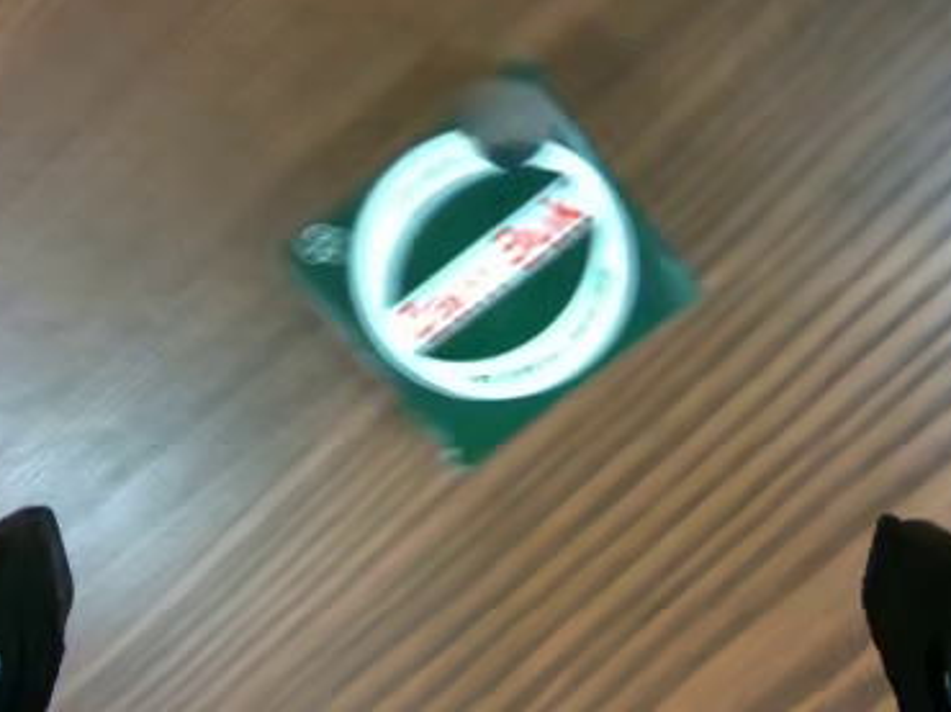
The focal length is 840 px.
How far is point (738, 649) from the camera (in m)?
0.205
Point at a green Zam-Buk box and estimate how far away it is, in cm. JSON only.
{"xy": [492, 273], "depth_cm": 17.1}
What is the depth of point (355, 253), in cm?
17.2
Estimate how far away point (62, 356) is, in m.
0.206
